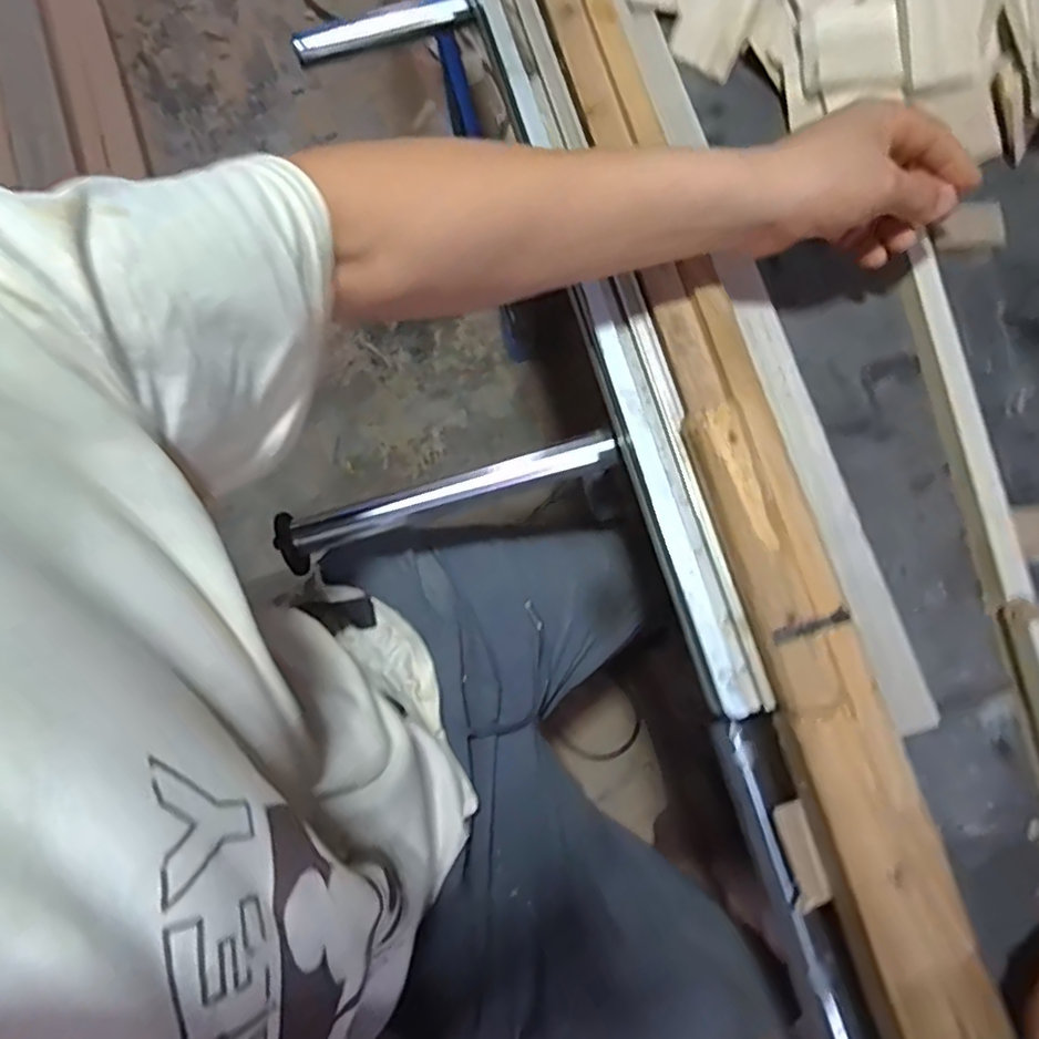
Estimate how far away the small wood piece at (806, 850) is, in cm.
43.2
